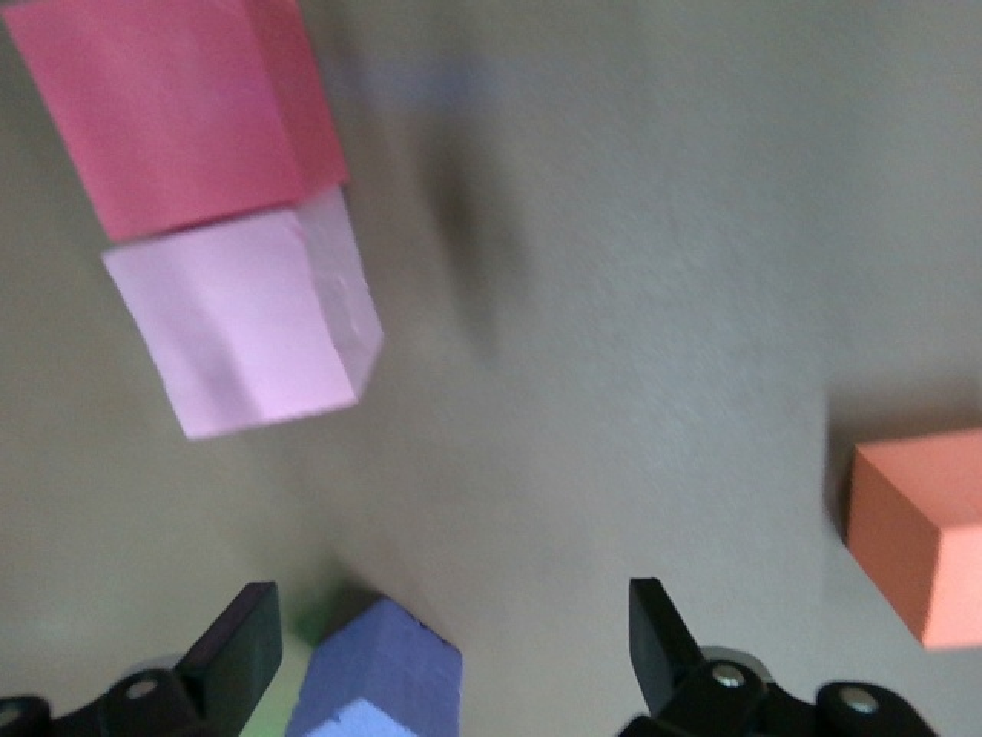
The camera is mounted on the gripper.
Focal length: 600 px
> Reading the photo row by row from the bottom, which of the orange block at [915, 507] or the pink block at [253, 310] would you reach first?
the orange block
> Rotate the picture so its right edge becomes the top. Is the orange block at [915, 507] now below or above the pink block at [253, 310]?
above
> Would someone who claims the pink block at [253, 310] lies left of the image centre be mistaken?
no
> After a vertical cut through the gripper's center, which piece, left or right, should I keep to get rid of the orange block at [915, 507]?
left
